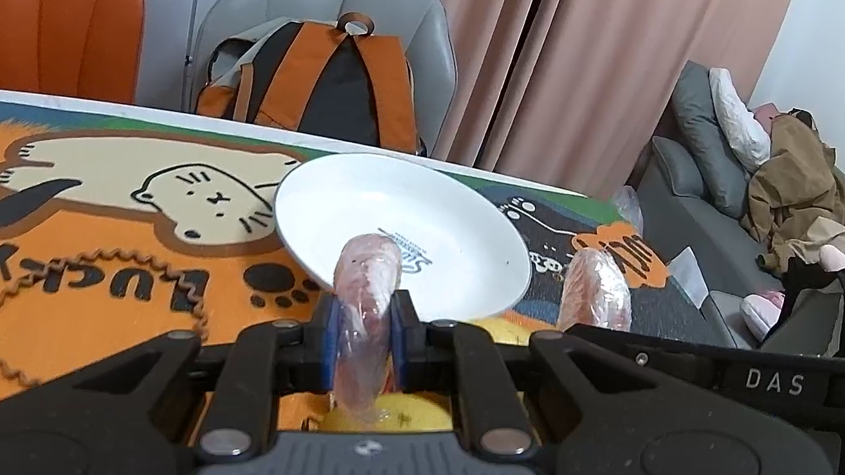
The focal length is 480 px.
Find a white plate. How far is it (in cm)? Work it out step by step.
Position in the image: (465, 257)
Edges: (276, 195), (529, 278)
Size in the image = √((529 − 276)² + (278 − 195)²) = 266 px
Real size ≈ 20.6 cm
Distance from the camera = focal length × real size ÷ size in the image = 480 × 20.6 ÷ 266 = 37.2 cm
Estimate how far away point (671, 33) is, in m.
1.640
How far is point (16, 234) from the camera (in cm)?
28.9
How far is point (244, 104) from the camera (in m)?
0.716
